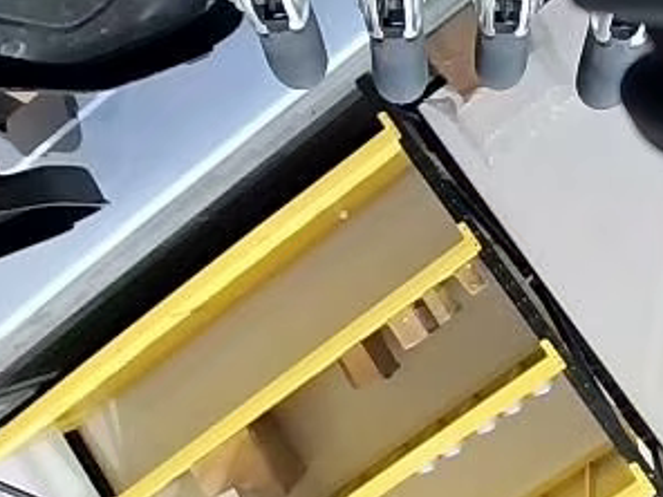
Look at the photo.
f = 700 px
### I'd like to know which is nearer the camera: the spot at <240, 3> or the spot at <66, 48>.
The spot at <240, 3>

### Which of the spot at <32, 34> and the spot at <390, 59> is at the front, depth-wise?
The spot at <390, 59>

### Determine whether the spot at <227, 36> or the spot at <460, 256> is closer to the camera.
The spot at <227, 36>

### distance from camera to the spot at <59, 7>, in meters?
Approx. 0.318 m

